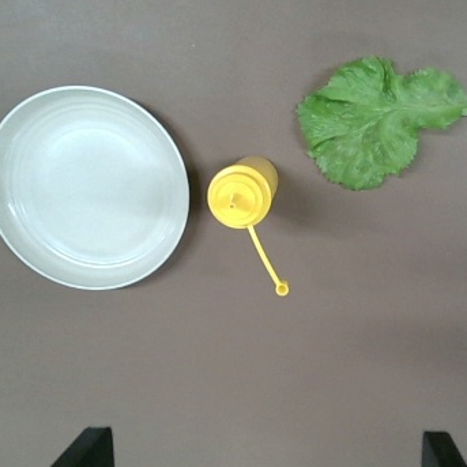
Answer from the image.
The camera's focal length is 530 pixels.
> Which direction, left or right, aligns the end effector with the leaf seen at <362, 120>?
right
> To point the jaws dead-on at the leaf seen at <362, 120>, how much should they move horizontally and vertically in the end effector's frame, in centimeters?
right 6.8 and up 14.5
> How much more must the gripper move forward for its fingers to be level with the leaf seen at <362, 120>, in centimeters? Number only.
36.1
